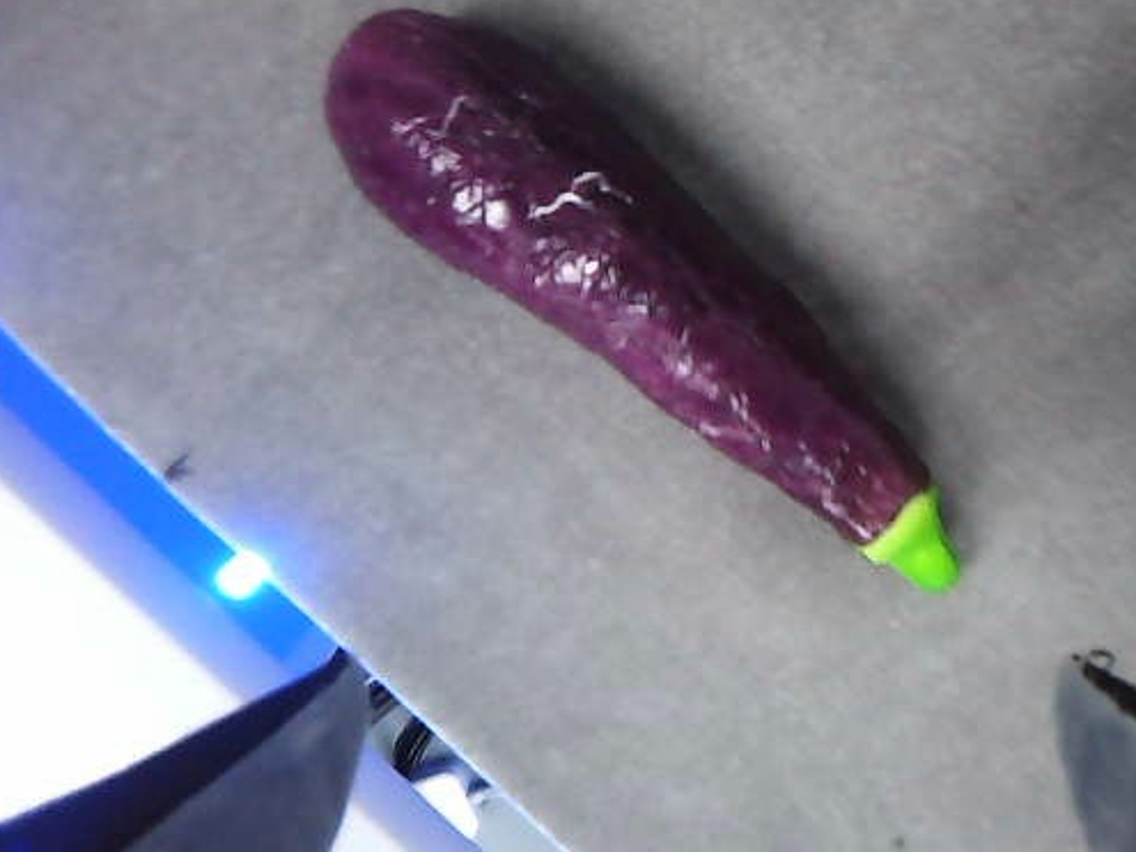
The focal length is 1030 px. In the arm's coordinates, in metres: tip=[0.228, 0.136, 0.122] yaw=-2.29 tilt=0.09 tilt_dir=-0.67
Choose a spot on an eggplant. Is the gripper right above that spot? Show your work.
Eggplant: pixel (469, 141)
Where the gripper would land: (720, 453)
Gap right in the image ≈ -0.047 m
Gap up in the image ≈ 0.069 m
Image right, in the arm's axes = (cos(yaw), sin(yaw)) = (cos(-2.29), sin(-2.29)) = (-0.659, -0.752)
Image up, in the arm's axes = (-sin(yaw), cos(yaw)) = (0.752, -0.659)
Move = gap right · image right + gap up · image up = -0.047 · (-0.659, -0.752) + 0.069 · (0.752, -0.659) = (0.083, -0.010) m
Target = tip + move = (0.228, 0.136) + (0.083, -0.010) = (0.311, 0.126) m
Length of the move = √(0.083² + (-0.010)²) = 0.084 m
Lined up (within 0.02 m)? 0.084 ≥ 0.02, so no
